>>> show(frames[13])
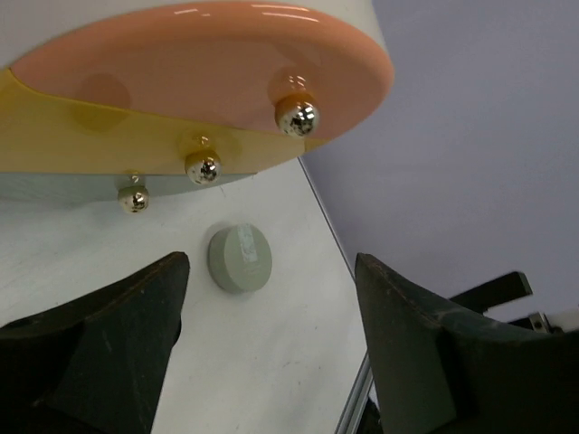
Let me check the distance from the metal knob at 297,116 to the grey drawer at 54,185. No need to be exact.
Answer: 15 centimeters.
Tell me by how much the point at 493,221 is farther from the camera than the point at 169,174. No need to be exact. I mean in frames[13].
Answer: 31 centimeters.
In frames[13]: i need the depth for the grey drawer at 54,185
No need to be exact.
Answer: 22 centimeters.
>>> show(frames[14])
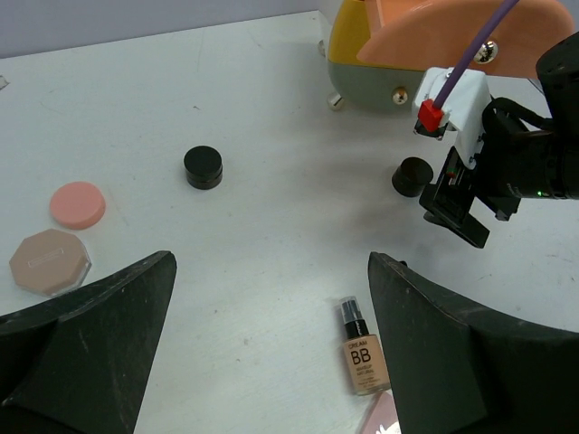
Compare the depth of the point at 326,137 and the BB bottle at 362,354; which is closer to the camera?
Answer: The BB bottle at 362,354.
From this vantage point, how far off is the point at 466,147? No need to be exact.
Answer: 29 centimeters.
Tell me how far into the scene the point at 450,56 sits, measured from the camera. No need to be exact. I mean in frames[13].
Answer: 48 centimeters.
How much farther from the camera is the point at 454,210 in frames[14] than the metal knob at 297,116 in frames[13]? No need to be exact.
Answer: 14 centimeters.
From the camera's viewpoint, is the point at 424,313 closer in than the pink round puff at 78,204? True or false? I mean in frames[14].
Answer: True.
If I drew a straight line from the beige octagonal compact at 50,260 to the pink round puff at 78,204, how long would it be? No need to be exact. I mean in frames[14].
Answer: 7 centimeters.
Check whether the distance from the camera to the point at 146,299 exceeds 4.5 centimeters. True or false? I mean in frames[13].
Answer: True.
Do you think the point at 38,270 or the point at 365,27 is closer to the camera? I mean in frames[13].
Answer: The point at 365,27.
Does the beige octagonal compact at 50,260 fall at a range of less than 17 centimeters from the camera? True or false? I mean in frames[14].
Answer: False.
